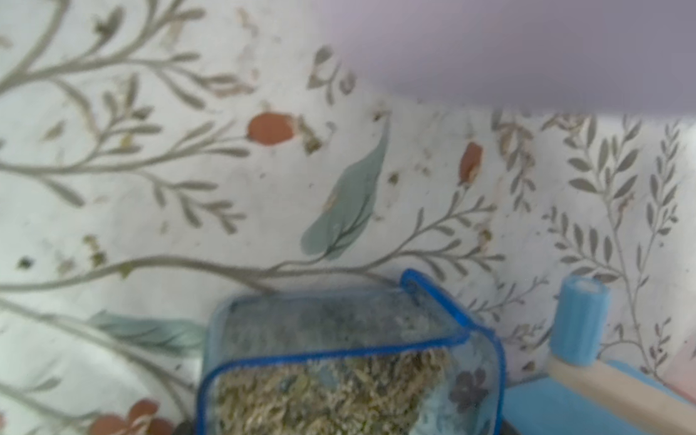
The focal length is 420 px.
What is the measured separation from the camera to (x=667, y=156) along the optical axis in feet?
0.403

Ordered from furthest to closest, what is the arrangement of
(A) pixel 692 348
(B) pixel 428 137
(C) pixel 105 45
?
(A) pixel 692 348 → (B) pixel 428 137 → (C) pixel 105 45

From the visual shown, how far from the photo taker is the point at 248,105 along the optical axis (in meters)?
0.082

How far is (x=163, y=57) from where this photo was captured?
0.075m

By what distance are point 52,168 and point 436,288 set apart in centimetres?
8.2

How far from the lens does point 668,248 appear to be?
134mm

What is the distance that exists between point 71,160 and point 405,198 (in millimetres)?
67

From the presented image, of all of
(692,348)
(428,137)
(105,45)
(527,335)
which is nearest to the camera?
(105,45)

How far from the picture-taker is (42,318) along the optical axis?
8.1 cm

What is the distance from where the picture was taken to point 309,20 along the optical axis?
0.081 metres

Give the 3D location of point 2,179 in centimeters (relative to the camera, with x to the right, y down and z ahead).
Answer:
(-5.9, -0.6, 7.3)

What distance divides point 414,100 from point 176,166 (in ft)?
0.167

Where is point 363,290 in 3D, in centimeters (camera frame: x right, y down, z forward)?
(0.3, 1.6, 10.1)

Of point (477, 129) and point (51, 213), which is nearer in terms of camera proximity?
point (51, 213)

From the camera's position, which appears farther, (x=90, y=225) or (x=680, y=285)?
(x=680, y=285)

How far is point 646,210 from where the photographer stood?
126mm

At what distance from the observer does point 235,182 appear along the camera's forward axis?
0.280ft

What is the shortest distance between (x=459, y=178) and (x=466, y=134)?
0.033 ft

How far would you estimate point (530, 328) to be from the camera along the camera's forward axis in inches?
4.84

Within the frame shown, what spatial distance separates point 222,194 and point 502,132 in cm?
6.7

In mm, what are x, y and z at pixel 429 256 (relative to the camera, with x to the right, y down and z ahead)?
(20, 9, 105)

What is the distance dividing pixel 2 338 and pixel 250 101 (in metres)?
0.062

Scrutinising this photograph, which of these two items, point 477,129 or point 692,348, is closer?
point 477,129
